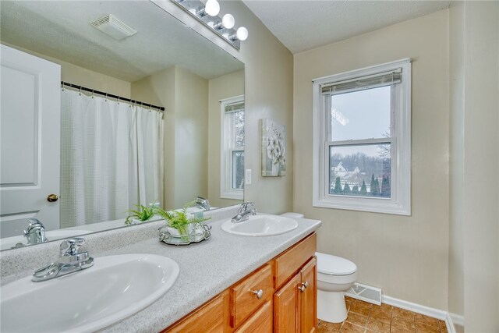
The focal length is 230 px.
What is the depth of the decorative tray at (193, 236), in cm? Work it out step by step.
Opposite edges: (158, 236), (210, 233)
True size ~ 22.7 cm
Apparent size = sqrt((210 - 158)**2 + (236 - 233)**2) = 52 px
Distance = focal length * true size / apparent size = 230 * 22.7 / 52 = 100.4 cm
